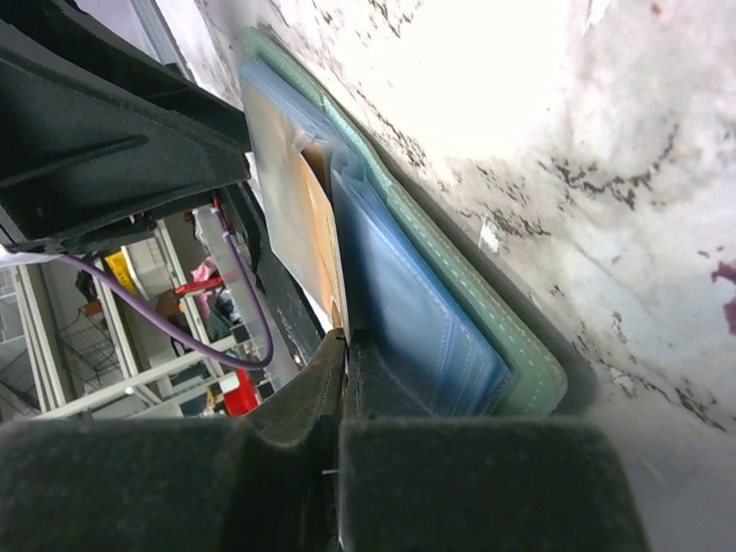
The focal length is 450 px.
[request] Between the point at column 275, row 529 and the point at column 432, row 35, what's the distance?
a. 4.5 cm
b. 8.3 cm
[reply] b. 8.3 cm
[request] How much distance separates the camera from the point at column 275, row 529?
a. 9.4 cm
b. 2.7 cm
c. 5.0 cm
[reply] c. 5.0 cm
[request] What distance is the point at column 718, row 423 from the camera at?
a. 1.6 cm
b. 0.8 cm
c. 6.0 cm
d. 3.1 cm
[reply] c. 6.0 cm
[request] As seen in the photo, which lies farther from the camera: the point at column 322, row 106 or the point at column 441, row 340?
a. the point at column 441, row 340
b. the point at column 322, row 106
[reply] b. the point at column 322, row 106
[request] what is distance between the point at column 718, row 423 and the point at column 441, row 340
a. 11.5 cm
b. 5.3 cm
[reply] b. 5.3 cm
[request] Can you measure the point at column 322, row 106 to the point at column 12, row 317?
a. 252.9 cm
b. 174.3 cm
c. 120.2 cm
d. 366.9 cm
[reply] a. 252.9 cm
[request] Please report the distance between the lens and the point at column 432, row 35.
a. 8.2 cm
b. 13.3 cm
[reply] a. 8.2 cm
